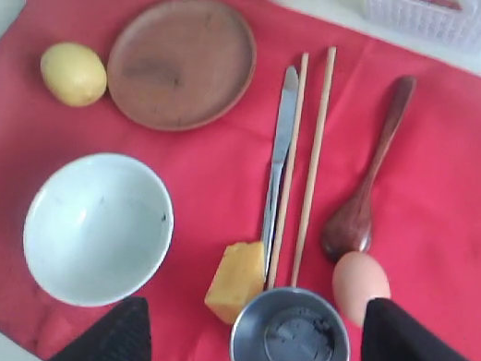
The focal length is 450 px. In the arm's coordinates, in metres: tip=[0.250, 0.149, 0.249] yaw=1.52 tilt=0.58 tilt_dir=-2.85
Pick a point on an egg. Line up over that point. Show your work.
Egg: pixel (360, 281)
Going straight down, the gripper lands at: (313, 306)
Offset right in the picture ≈ 0.032 m
Offset up in the picture ≈ 0.018 m
Picture right, in the arm's axes = (cos(yaw), sin(yaw)) = (cos(1.52), sin(1.52)) = (0.051, 0.999)
Picture up, in the arm's axes = (-sin(yaw), cos(yaw)) = (-0.999, 0.051)
Move = offset right × picture right + offset up × picture up = 0.032 × (0.051, 0.999) + 0.018 × (-0.999, 0.051) = (-0.016, 0.033) m
Goal = tip + move = (0.250, 0.149) + (-0.016, 0.033) = (0.234, 0.182) m
Length of the move = √((-0.016)² + 0.033²) = 0.037 m
Lined up before the move (within 0.02 m)? 0.037 ≥ 0.02, so no
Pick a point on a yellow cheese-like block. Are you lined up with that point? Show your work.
Yellow cheese-like block: pixel (239, 279)
Going straight down, the gripper lands at: (313, 306)
Offset right in the picture ≈ -0.059 m
Offset up in the picture ≈ 0.018 m
Picture right, in the arm's axes = (cos(yaw), sin(yaw)) = (cos(1.52), sin(1.52)) = (0.051, 0.999)
Picture up, in the arm's axes = (-sin(yaw), cos(yaw)) = (-0.999, 0.051)
Move = offset right × picture right + offset up × picture up = -0.059 × (0.051, 0.999) + 0.018 × (-0.999, 0.051) = (-0.021, -0.058) m
Goal = tip + move = (0.250, 0.149) + (-0.021, -0.058) = (0.229, 0.091) m
Length of the move = √((-0.021)² + (-0.058)²) = 0.062 m
Lined up (within 0.02 m)? 0.062 ≥ 0.02, so no
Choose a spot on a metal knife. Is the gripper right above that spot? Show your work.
Metal knife: pixel (288, 103)
Going straight down, the gripper lands at: (313, 306)
Offset right in the picture ≈ -0.027 m
Offset up in the picture ≈ 0.181 m
Picture right, in the arm's axes = (cos(yaw), sin(yaw)) = (cos(1.52), sin(1.52)) = (0.051, 0.999)
Picture up, in the arm's axes = (-sin(yaw), cos(yaw)) = (-0.999, 0.051)
Move = offset right × picture right + offset up × picture up = -0.027 × (0.051, 0.999) + 0.181 × (-0.999, 0.051) = (-0.182, -0.018) m
Goal = tip + move = (0.250, 0.149) + (-0.182, -0.018) = (0.068, 0.131) m
Length of the move = √((-0.182)² + (-0.018)²) = 0.183 m
Lined up (within 0.02 m)? 0.183 ≥ 0.02, so no
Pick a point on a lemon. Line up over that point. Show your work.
Lemon: pixel (73, 69)
Going straight down, the gripper lands at: (313, 306)
Offset right in the picture ≈ -0.221 m
Offset up in the picture ≈ 0.208 m
Picture right, in the arm's axes = (cos(yaw), sin(yaw)) = (cos(1.52), sin(1.52)) = (0.051, 0.999)
Picture up, in the arm's axes = (-sin(yaw), cos(yaw)) = (-0.999, 0.051)
Move = offset right × picture right + offset up × picture up = -0.221 × (0.051, 0.999) + 0.208 × (-0.999, 0.051) = (-0.219, -0.210) m
Goal = tip + move = (0.250, 0.149) + (-0.219, -0.210) = (0.031, -0.061) m
Length of the move = √((-0.219)² + (-0.210)²) = 0.303 m
Lined up before the move (within 0.02 m)? 0.303 ≥ 0.02, so no
